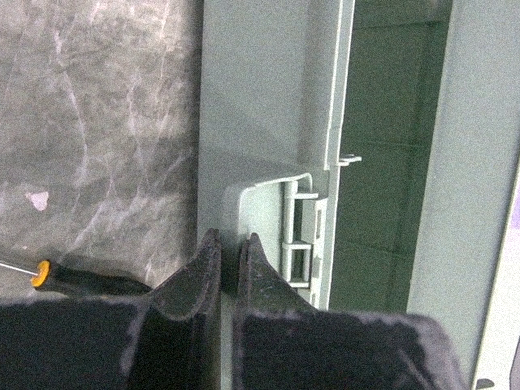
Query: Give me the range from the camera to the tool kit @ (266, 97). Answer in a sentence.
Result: The camera is 7.7 in from the tool kit @ (266, 97).
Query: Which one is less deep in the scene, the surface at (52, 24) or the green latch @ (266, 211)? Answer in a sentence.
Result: The green latch @ (266, 211) is the nearer one.
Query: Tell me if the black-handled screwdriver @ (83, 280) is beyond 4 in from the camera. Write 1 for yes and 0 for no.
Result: 1
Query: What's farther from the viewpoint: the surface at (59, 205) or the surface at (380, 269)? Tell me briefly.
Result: Probably the surface at (380, 269).
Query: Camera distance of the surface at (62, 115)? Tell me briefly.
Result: Maybe 7.5 in.
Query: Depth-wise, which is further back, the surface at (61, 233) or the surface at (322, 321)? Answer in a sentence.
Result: It would be the surface at (61, 233).
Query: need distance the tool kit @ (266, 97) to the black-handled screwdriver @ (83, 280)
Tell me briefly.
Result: Roughly 5.9 in.
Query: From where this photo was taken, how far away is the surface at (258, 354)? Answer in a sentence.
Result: The surface at (258, 354) sits about 1.2 in away.
